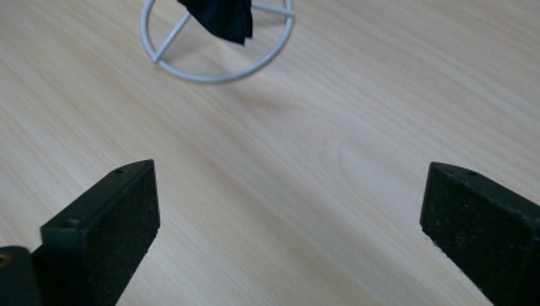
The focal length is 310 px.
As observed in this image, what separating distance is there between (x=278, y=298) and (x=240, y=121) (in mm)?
131

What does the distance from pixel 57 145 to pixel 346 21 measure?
0.861 feet

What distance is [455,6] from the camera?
0.874 feet

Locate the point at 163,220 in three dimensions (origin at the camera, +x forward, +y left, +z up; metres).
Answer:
(0.223, 0.078, -0.049)

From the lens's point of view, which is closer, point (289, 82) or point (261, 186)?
point (261, 186)

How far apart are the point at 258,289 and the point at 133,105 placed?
17.5 cm

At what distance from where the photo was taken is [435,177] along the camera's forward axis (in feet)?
0.297

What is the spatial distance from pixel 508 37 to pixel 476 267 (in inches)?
10.24

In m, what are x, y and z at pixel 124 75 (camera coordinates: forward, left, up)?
(0.262, 0.126, 0.067)

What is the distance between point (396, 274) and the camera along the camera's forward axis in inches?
8.08

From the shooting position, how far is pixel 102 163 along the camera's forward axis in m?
0.239

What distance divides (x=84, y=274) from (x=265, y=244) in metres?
0.164

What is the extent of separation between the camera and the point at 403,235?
21.2 centimetres

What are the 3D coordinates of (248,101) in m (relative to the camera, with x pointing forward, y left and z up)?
(0.248, 0.017, 0.042)

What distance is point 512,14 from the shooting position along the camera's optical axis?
0.856ft

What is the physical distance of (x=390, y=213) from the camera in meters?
0.217

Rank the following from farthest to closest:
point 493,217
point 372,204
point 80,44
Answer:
1. point 80,44
2. point 372,204
3. point 493,217

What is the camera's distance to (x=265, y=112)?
0.244 metres

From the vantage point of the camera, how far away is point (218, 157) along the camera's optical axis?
0.235 metres

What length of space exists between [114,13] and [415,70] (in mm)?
272

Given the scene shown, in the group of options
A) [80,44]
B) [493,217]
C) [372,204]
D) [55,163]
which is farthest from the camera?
[80,44]

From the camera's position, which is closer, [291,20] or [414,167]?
[414,167]

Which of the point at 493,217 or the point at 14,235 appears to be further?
the point at 14,235
